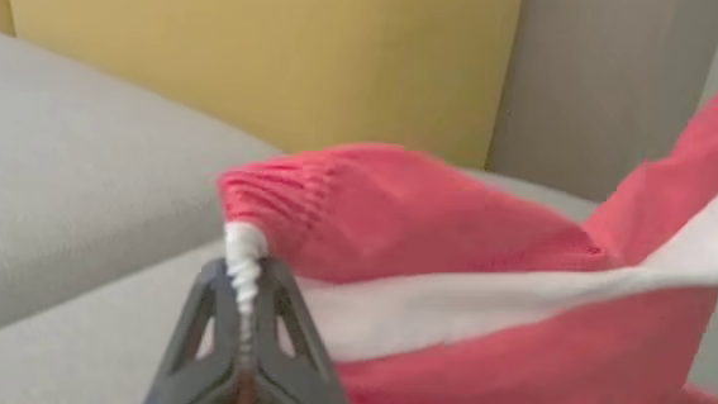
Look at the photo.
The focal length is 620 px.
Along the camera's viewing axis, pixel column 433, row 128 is 83.8 cm out.
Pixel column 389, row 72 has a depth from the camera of 74.9 cm.
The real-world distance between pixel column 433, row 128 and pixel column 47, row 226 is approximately 50.2 cm.
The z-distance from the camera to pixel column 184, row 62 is 94.3 cm.
